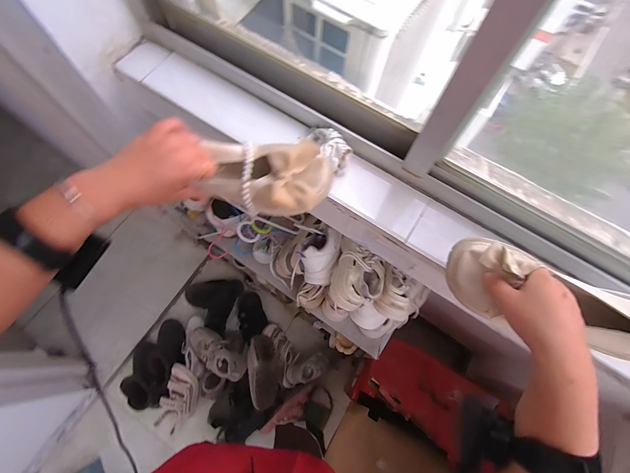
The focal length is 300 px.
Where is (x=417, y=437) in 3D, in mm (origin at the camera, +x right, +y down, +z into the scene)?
(321, 629, 951)

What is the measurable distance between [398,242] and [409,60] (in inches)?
21.78

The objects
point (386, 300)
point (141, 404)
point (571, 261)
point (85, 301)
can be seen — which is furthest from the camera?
point (85, 301)

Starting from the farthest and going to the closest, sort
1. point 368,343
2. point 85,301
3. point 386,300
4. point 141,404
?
point 85,301 → point 141,404 → point 368,343 → point 386,300

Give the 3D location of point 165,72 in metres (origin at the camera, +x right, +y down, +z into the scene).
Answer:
(-0.303, -0.334, 0.618)

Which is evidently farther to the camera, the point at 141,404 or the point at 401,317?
the point at 141,404

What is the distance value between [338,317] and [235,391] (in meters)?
0.618

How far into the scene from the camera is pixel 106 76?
0.625 meters

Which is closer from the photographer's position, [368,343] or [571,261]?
[571,261]

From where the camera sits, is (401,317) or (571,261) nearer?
(571,261)

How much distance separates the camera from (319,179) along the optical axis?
1.406 ft

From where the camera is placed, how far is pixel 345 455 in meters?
0.918

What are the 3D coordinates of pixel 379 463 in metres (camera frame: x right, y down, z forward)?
(0.195, 0.684, 0.917)

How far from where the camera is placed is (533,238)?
0.482 metres

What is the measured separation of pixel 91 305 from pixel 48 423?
43.4 cm

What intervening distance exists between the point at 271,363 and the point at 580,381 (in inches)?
43.18

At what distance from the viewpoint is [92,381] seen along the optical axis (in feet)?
4.034

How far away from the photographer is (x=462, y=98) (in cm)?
34.0

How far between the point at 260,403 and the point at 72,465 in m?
0.772

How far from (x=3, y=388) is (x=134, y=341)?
40.9cm

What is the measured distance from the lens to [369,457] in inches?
36.37

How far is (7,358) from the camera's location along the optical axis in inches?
43.09

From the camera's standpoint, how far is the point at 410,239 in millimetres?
509
